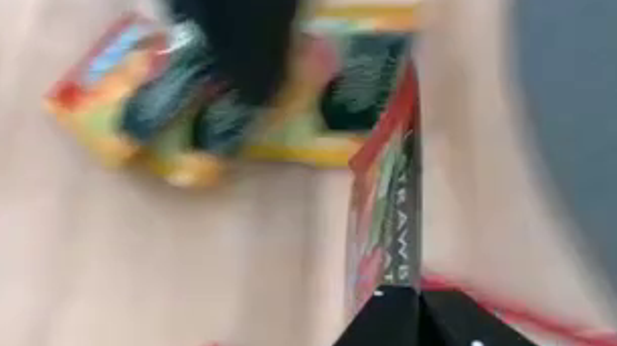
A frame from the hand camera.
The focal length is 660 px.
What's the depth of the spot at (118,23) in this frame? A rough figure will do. approx. 11 inches
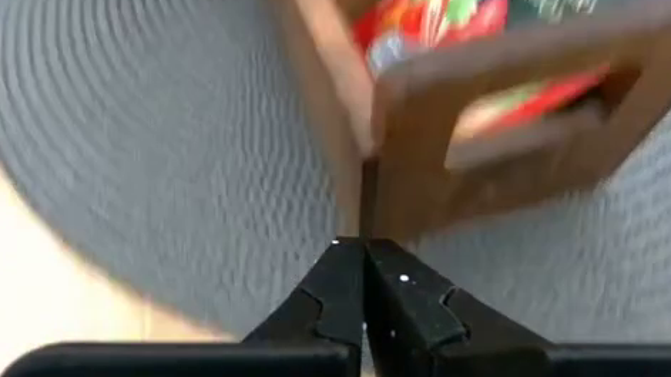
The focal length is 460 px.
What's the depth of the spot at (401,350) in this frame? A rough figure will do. approx. 3 inches
